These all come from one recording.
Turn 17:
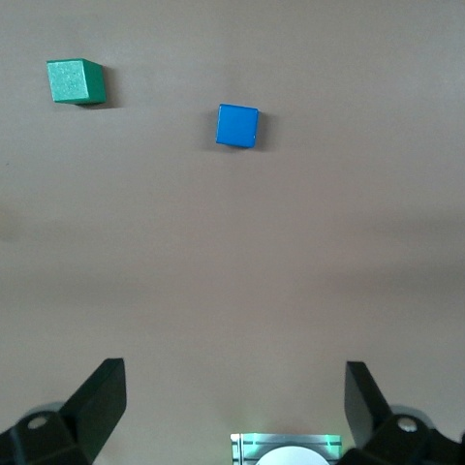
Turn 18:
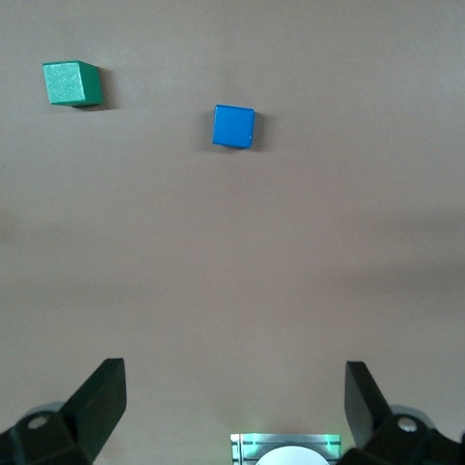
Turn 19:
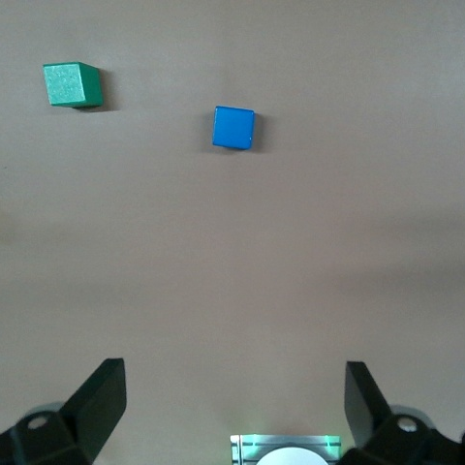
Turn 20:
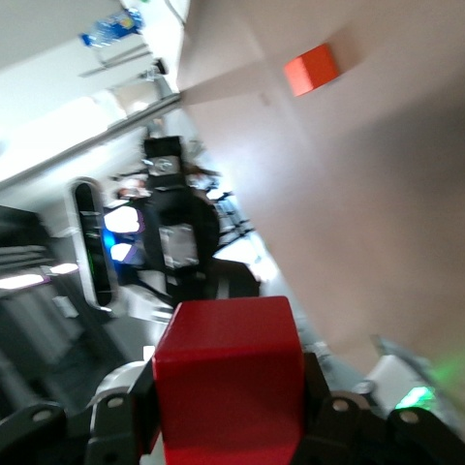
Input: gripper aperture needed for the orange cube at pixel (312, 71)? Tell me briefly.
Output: Best guess: 5.0 cm.
